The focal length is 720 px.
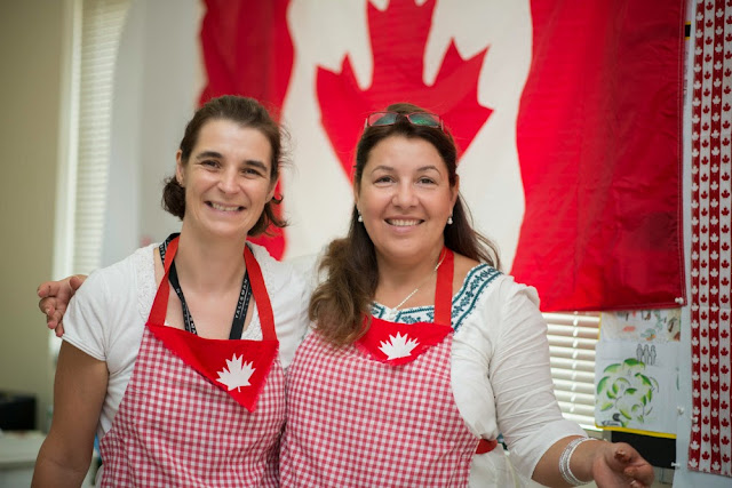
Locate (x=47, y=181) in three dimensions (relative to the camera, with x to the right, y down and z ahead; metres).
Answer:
(-1.92, -0.38, 4.35)

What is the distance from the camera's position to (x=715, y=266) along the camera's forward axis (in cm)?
196

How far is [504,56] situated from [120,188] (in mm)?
2056

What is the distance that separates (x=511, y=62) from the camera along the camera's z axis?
231cm

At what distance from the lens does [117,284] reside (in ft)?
5.46

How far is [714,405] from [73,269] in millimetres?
3566

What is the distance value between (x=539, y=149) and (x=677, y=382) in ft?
2.61

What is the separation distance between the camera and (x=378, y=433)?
1.60 meters

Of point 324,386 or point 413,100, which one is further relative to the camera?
point 413,100

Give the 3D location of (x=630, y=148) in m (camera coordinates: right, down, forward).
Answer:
(0.76, -0.28, 2.08)

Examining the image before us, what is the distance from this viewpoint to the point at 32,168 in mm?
4406

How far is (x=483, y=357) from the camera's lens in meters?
1.64

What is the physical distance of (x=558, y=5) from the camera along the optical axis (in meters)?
2.21

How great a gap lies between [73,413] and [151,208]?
191cm

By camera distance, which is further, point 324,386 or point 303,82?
point 303,82

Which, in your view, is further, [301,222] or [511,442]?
[301,222]

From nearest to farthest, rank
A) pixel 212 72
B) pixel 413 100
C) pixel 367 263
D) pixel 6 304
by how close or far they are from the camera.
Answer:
pixel 367 263
pixel 413 100
pixel 212 72
pixel 6 304

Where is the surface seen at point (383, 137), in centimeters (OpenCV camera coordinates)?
(4, -26, 179)

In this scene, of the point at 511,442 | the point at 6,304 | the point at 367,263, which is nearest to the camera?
the point at 511,442

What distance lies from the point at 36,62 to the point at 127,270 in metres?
3.22

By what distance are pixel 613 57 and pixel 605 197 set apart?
404mm

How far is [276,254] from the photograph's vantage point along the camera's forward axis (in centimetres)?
288

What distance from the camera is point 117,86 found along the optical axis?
11.8 feet
